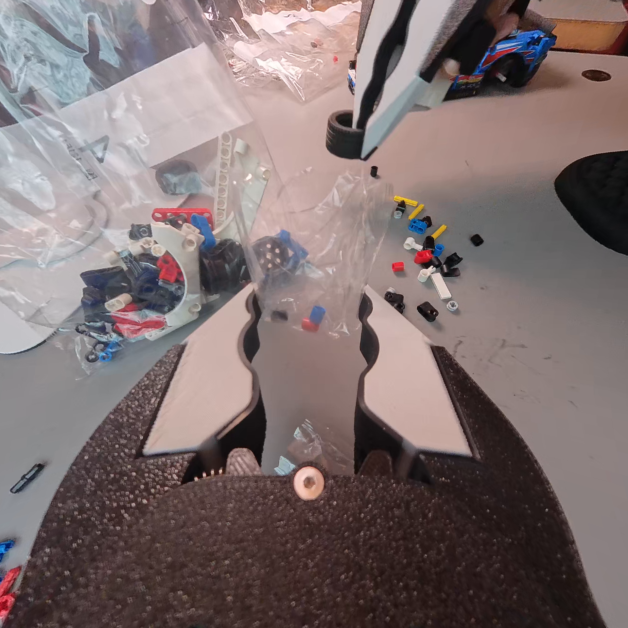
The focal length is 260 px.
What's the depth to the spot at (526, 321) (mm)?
199 mm
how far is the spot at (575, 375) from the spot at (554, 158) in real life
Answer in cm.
25.5 cm
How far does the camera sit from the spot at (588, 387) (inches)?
6.8 in
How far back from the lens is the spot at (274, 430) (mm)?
170 mm
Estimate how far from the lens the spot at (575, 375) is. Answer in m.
0.178 m
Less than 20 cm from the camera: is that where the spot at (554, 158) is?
no
